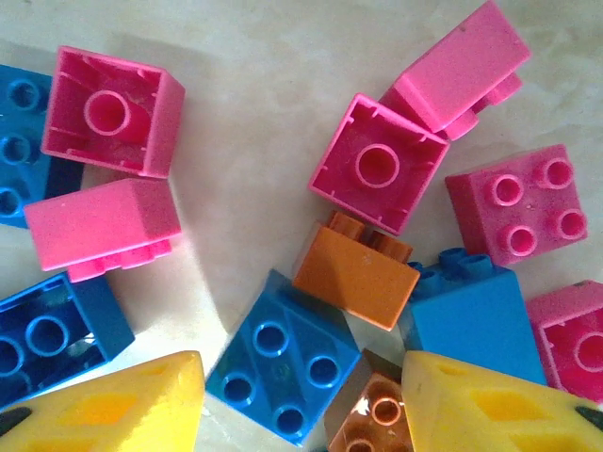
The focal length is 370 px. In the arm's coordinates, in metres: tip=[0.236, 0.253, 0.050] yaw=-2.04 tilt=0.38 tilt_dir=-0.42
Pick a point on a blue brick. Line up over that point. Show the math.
Blue brick: pixel (283, 367)
Spot straight below the gripper: (304, 364)
Gap right in the picture: about -0.006 m
Gap up in the picture: about -0.002 m
Picture right, in the arm's axes = (cos(yaw), sin(yaw)) = (cos(-2.04), sin(-2.04)) = (-0.452, -0.892)
Picture up, in the arm's axes = (-sin(yaw), cos(yaw)) = (0.892, -0.452)
Move = gap right * picture right + gap up * picture up = -0.006 * (-0.452, -0.892) + (-0.002) * (0.892, -0.452) = (0.001, 0.006) m
Target = tip + move = (0.236, 0.253) + (0.001, 0.006) = (0.237, 0.259) m
Length of the move = sqrt(0.001^2 + 0.006^2) = 0.006 m
Lined up before the move (within 0.02 m)? 0.006 < 0.02, so yes
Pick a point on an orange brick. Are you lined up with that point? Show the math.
Orange brick: pixel (371, 420)
Spot straight below the gripper: (304, 364)
Gap right in the picture: about 0.022 m
Gap up in the picture: about -0.030 m
Picture right, in the arm's axes = (cos(yaw), sin(yaw)) = (cos(-2.04), sin(-2.04)) = (-0.452, -0.892)
Picture up, in the arm's axes = (-sin(yaw), cos(yaw)) = (0.892, -0.452)
Move = gap right * picture right + gap up * picture up = 0.022 * (-0.452, -0.892) + (-0.030) * (0.892, -0.452) = (-0.037, -0.006) m
Target = tip + move = (0.236, 0.253) + (-0.037, -0.006) = (0.199, 0.247) m
Length of the move = sqrt((-0.037)^2 + (-0.006)^2) = 0.037 m
Lined up (within 0.02 m)? 0.037 >= 0.02, so no
